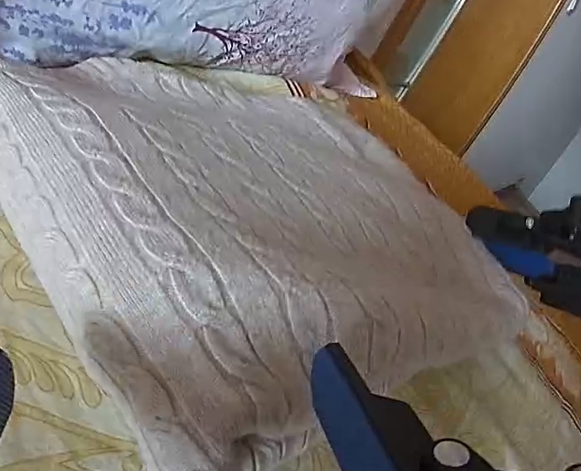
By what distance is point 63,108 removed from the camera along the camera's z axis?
19.3cm

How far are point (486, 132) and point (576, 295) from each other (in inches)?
61.71

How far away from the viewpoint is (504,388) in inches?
12.47

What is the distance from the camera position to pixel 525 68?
155.8cm

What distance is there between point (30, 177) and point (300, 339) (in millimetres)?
112

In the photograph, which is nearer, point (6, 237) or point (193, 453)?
point (193, 453)

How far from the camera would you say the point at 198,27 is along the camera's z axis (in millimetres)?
343

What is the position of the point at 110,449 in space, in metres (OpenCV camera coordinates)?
(-0.056, 0.072, 0.149)

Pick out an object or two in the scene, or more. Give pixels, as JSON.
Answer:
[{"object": "folded beige cable-knit sweater", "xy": [216, 233]}]

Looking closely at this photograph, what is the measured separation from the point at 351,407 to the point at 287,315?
71 mm

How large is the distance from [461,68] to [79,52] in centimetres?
157.2

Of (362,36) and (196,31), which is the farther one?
(362,36)

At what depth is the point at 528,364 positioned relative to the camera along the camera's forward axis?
35.9 centimetres

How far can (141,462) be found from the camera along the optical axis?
0.152 metres

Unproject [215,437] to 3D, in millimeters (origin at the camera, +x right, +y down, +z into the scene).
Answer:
(-18, 54, 126)

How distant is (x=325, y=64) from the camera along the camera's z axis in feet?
1.542

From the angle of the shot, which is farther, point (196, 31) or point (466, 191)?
point (466, 191)

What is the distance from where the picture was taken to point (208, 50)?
0.368m
